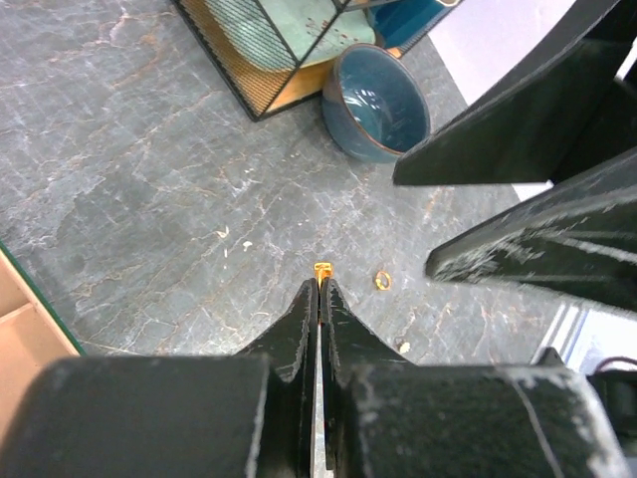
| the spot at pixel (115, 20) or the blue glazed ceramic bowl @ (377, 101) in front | the spot at pixel (115, 20) |
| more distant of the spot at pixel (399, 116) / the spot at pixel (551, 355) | the spot at pixel (551, 355) |
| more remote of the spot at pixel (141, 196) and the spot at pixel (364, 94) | the spot at pixel (364, 94) |
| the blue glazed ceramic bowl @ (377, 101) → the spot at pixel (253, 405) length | 502mm |
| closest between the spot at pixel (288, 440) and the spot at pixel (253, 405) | the spot at pixel (253, 405) |
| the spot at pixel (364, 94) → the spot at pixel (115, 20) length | 275mm |
